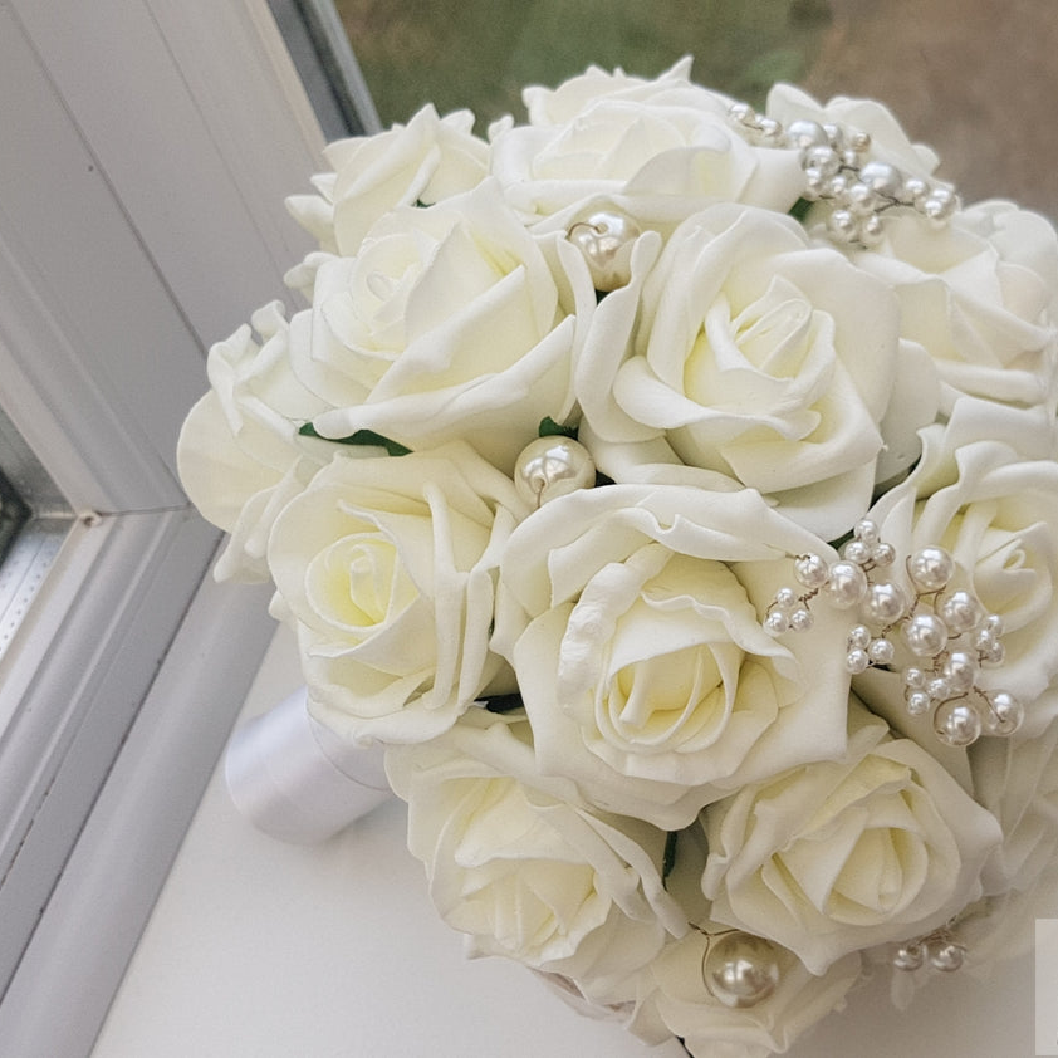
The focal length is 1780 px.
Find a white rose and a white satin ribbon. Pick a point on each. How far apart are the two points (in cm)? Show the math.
White rose: pixel (666, 645), depth ≈ 33.0 cm
White satin ribbon: pixel (302, 773), depth ≈ 50.0 cm
Offset across the image ≈ 10.5 cm
Depth offset = 50.0 − 33.0 = 17.0 cm
Straight-line distance = √(offset across the image² + depth offset²) = √(10.5² + 17.0²) = 20.0 cm
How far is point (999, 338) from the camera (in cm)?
37.2
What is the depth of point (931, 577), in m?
0.34
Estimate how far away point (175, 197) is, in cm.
55.6
